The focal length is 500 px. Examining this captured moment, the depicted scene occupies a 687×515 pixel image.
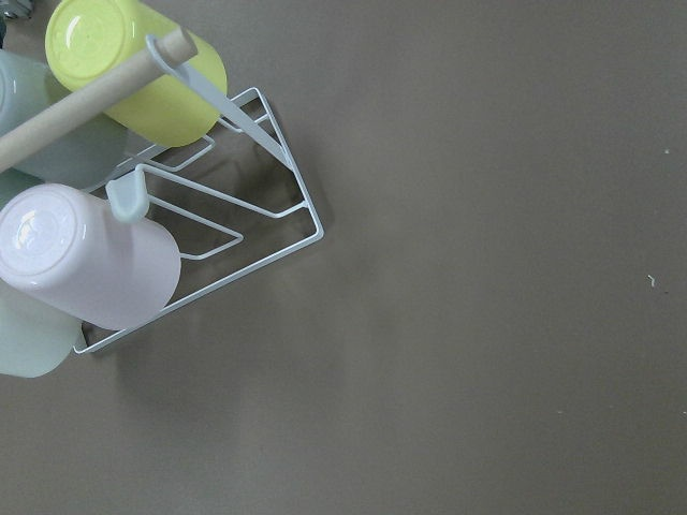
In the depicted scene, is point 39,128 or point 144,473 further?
point 144,473

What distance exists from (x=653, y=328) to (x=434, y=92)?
0.221 metres

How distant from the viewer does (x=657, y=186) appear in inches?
12.99

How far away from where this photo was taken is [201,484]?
38.3 centimetres

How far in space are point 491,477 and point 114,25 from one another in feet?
1.150

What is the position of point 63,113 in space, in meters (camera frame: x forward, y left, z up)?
(0.235, 0.132, 0.070)

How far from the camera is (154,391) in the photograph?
0.401 m

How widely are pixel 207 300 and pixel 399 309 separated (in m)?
0.153

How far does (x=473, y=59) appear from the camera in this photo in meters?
0.367

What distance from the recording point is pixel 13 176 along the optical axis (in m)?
0.310

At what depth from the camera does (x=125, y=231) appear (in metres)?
0.272

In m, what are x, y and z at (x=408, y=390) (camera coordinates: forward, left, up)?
(0.354, -0.046, -0.092)

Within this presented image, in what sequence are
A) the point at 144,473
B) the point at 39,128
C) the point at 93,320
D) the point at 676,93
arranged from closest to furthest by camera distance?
the point at 39,128 < the point at 93,320 < the point at 676,93 < the point at 144,473

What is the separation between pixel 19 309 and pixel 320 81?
0.860 feet

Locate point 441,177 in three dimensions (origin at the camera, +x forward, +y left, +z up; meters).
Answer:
(0.364, -0.071, 0.060)

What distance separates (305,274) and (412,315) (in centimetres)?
8.7

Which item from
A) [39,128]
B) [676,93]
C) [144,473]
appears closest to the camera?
[39,128]

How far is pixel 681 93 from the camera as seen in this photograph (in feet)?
1.090

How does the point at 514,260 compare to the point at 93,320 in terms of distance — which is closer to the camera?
the point at 93,320

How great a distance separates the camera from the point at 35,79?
27.6 cm

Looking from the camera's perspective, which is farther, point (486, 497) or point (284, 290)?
point (284, 290)

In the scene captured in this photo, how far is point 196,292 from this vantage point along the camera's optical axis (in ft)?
1.287

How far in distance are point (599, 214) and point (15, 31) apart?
534mm
